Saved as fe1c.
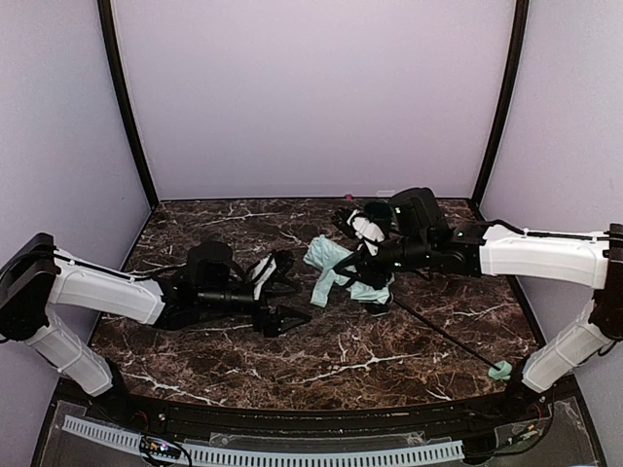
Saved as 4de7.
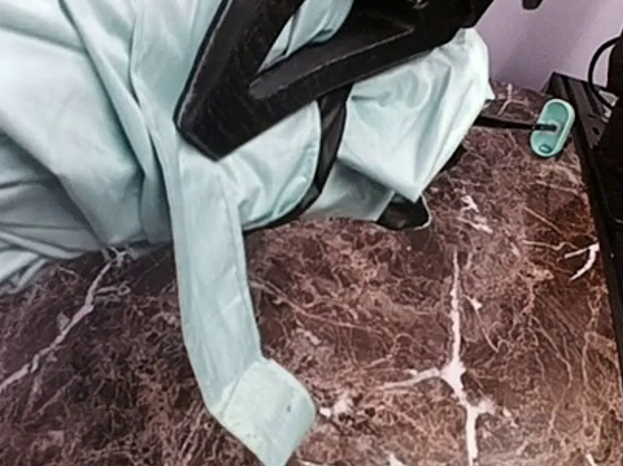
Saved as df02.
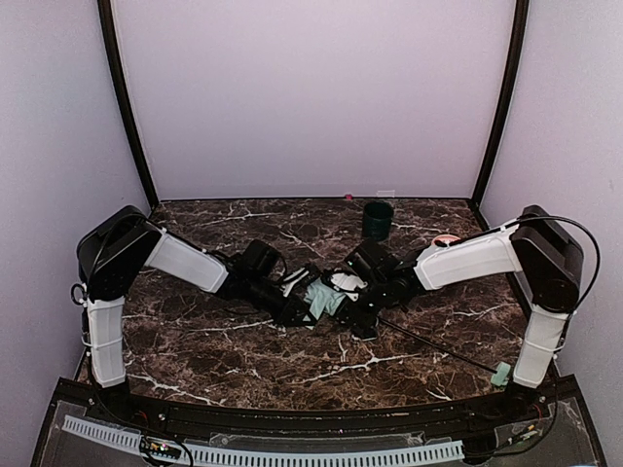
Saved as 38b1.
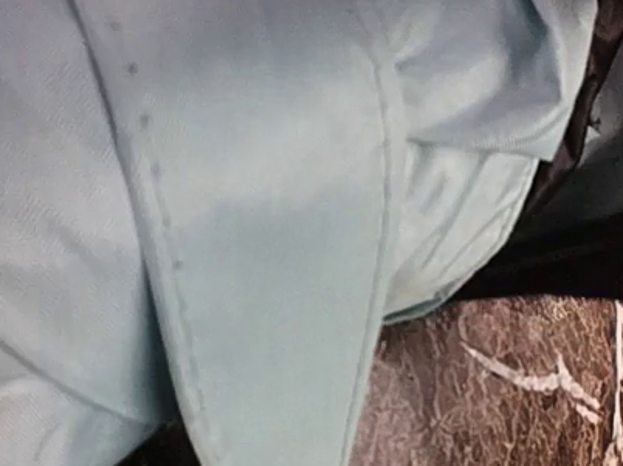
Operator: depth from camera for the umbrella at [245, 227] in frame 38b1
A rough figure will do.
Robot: roughly 6 centimetres
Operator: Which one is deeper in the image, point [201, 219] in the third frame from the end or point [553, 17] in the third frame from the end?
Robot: point [553, 17] in the third frame from the end
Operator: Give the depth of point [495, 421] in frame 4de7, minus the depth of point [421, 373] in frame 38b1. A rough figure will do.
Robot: 14 centimetres
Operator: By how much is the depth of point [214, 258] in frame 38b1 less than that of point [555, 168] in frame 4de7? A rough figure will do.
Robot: 40 centimetres
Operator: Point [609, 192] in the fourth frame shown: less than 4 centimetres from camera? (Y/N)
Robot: N
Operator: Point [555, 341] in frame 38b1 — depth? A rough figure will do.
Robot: roughly 15 centimetres
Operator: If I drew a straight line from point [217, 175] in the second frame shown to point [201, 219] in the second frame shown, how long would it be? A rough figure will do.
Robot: roughly 1 centimetre
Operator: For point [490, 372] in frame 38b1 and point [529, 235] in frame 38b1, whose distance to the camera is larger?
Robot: point [490, 372] in frame 38b1
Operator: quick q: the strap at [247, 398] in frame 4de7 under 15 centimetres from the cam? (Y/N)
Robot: Y
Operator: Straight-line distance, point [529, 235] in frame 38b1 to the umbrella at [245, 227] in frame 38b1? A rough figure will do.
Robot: roughly 6 centimetres
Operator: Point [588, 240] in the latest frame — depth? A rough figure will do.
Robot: roughly 8 centimetres
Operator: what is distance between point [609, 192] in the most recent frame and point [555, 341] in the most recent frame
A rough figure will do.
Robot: roughly 9 centimetres
